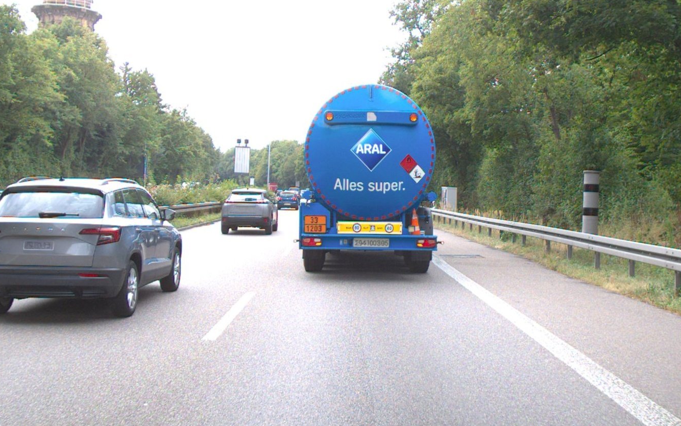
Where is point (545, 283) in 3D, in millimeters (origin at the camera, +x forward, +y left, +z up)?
(14519, -3622, -1184)

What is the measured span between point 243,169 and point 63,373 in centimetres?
6341

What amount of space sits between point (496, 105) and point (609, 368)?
98.4 ft

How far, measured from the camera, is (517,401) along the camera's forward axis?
6.18 metres

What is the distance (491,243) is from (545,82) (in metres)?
7.35

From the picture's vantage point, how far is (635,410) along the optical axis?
5977 mm

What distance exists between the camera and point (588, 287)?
45.8ft

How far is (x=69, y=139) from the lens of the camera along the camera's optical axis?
76202 mm

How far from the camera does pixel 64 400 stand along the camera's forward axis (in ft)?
20.1

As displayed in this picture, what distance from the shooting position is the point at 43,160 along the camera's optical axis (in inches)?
2795

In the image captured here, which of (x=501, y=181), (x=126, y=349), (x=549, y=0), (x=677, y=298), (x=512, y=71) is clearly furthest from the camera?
(x=501, y=181)

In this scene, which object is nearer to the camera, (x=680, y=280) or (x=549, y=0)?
(x=680, y=280)

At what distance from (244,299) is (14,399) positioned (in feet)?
19.5

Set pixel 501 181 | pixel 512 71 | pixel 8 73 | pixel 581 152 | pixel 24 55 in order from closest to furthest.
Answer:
pixel 581 152 < pixel 512 71 < pixel 501 181 < pixel 8 73 < pixel 24 55

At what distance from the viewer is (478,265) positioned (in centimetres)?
1805

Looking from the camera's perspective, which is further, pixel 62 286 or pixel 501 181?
pixel 501 181

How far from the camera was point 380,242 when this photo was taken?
13809mm

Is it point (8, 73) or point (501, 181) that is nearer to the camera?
point (501, 181)

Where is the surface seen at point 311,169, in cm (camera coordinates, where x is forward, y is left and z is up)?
(1402, 49, 70)

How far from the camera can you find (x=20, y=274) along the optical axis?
325 inches

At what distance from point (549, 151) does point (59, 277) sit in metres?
26.7

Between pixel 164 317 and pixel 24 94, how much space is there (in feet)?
169

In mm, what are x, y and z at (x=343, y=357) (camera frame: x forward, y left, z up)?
(7877, -35, -1306)
